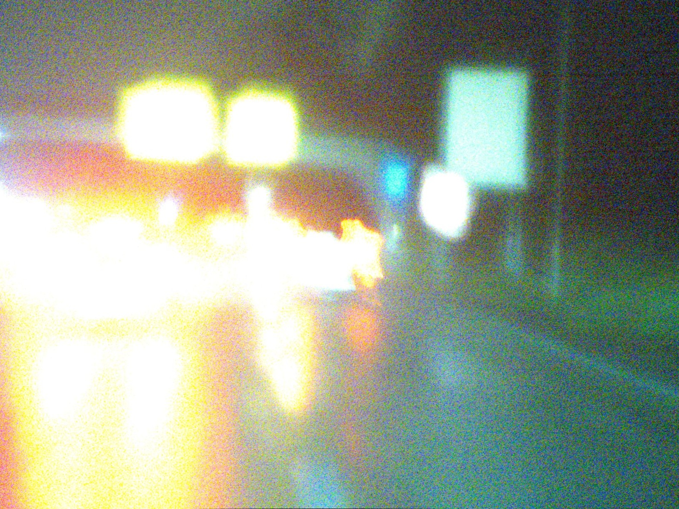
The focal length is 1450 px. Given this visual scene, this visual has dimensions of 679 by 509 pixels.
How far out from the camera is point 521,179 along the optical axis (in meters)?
36.9

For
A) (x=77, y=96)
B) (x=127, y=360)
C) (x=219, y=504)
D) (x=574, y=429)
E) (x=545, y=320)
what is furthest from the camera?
(x=77, y=96)

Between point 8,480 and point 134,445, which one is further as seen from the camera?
point 134,445

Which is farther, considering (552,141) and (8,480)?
(552,141)

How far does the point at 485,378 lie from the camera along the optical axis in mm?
37273

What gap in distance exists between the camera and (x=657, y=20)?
2915 cm

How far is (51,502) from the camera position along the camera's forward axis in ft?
26.0

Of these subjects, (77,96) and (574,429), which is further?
(77,96)

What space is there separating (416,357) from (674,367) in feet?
71.6

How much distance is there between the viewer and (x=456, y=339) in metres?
37.4

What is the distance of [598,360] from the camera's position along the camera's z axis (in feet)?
54.5

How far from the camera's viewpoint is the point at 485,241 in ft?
123

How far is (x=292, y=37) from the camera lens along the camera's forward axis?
262 ft

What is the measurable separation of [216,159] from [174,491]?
7066 cm

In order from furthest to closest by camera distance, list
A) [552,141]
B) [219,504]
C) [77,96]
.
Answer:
[77,96]
[552,141]
[219,504]

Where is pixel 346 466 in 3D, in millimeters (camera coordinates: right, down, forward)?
(44, 1333, 9215)

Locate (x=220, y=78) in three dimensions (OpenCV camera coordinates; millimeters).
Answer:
(-6436, -9416, 78298)

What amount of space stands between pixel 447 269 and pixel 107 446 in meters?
27.8

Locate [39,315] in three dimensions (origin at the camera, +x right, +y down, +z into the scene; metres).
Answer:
(-4.01, 0.82, 19.35)

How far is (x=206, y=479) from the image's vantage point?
29.1ft

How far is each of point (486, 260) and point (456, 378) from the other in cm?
311

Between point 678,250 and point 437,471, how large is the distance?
2226 cm

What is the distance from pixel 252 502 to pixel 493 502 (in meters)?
1.38
